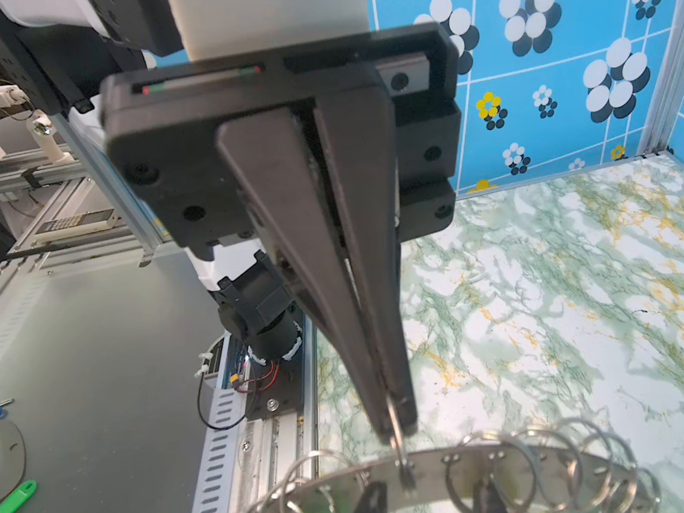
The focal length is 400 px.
sensor-to-point at x=155, y=176 distance (cm) = 11.9
the point at x=536, y=415 camera range (cm) = 41.5
the point at x=667, y=89 observed depth (cm) = 66.3
the point at x=565, y=347-to-point at x=492, y=245 depth gap (cm) = 15.9
the point at x=492, y=245 distance from the point at x=676, y=240 (cm) = 28.2
distance from camera to the point at x=294, y=451 (cm) = 47.2
the point at x=676, y=240 range from camera (cm) = 52.8
